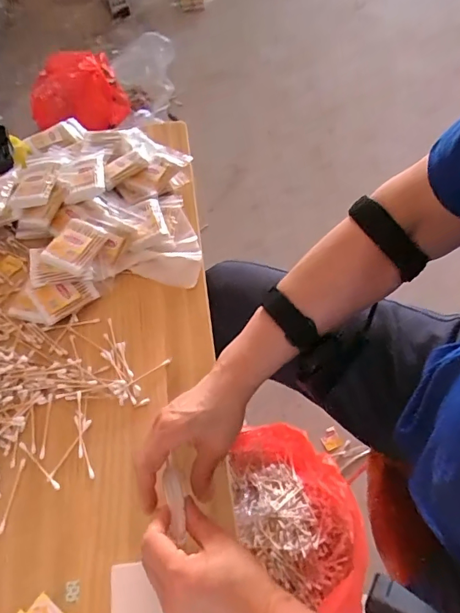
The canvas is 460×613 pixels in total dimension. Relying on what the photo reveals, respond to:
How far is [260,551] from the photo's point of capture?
74.7 centimetres

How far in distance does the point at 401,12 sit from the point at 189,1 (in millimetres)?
875

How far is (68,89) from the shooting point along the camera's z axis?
1.36 metres

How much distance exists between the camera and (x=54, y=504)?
47.7 cm

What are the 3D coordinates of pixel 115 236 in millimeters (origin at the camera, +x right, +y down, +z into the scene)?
(-159, -97, 610)

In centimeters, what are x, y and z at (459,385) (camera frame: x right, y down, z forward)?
(21.3, 7.3, 40.7)

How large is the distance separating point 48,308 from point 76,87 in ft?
3.51

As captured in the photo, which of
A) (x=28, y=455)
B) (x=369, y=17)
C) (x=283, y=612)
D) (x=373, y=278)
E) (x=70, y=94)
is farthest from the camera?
(x=369, y=17)

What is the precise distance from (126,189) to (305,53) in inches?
55.89

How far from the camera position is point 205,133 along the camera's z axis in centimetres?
156.1

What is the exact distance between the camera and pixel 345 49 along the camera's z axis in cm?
174.2

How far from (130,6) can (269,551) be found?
198.4 cm

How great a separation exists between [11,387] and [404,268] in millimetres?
458

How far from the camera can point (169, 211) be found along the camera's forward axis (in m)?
0.66

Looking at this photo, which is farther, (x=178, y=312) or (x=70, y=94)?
(x=70, y=94)

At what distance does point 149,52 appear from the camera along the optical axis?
63.82 inches

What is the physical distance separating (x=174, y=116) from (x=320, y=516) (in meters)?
1.38

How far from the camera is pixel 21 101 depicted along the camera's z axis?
1.62 metres

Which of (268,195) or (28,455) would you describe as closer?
(28,455)

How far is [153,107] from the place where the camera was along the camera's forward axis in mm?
1574

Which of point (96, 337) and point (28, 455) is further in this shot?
point (96, 337)

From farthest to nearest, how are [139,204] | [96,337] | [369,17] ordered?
[369,17] → [139,204] → [96,337]

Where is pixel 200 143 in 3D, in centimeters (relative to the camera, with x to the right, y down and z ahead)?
(-10.3, -57.2, 153.6)
